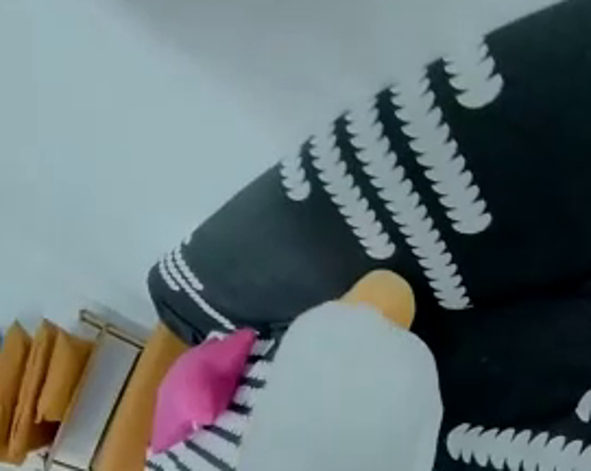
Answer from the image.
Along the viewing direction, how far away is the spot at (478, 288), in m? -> 0.41
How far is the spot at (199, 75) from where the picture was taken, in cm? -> 47
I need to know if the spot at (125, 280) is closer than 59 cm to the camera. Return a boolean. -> False
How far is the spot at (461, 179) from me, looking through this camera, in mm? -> 358
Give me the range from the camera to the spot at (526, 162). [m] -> 0.31
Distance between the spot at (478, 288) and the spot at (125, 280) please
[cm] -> 127
